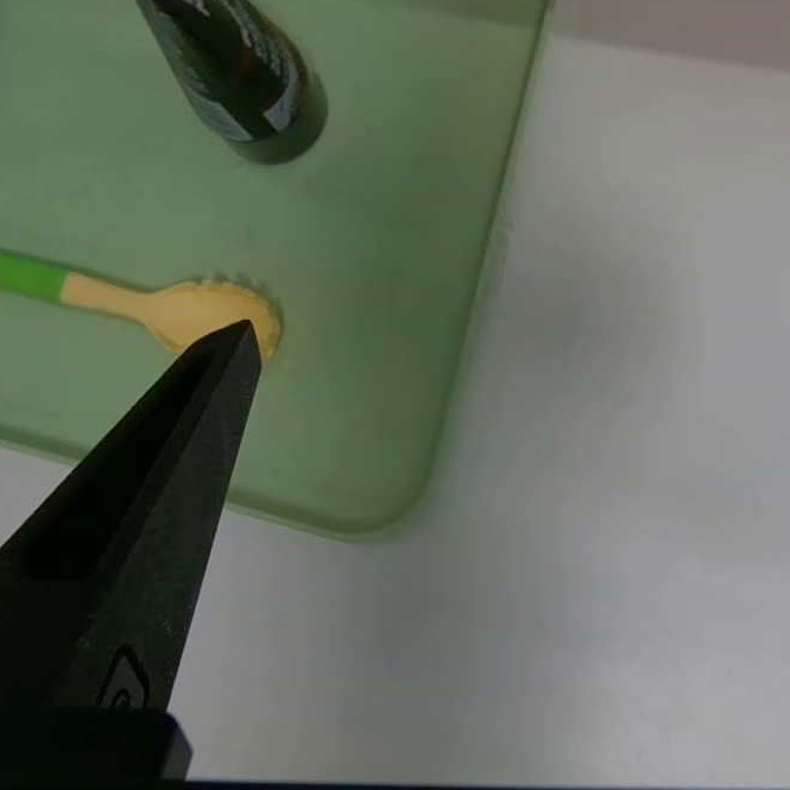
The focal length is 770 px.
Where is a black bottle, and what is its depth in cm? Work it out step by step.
Location: (253, 89)
Edges: (173, 69), (261, 15)
Size in pixels = √((261 - 173)² + (69 - 15)²) = 103 px
True size ≈ 3.7 cm
Distance = focal length · true size / size in pixels = 770 · 3.7 / 103 = 27.7 cm
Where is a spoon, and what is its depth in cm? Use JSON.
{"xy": [184, 311], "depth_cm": 32.3}
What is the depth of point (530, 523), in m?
0.31
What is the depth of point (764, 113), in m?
0.32
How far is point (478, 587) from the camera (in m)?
0.31
